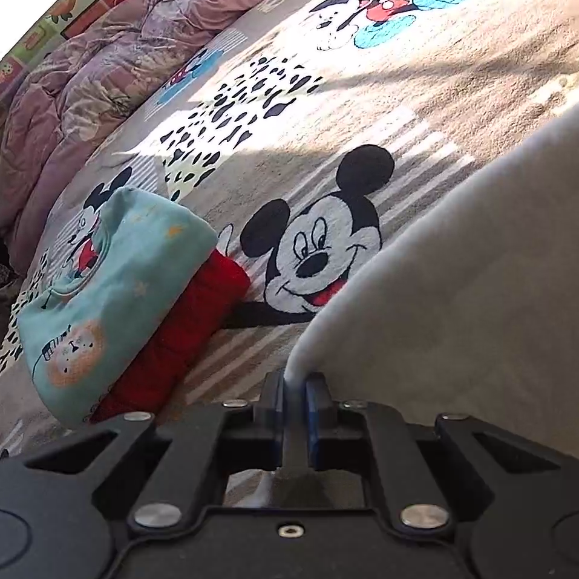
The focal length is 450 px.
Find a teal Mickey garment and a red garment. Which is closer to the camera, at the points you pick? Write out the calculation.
Teal Mickey garment: at (109, 297), depth ~ 34.9 cm
Red garment: at (221, 284), depth ~ 38.6 cm
Compare the depths: 34.9 < 38.6
Answer: teal Mickey garment
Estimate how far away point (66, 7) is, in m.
1.21
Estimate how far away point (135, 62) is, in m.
1.12
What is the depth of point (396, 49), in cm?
50.5
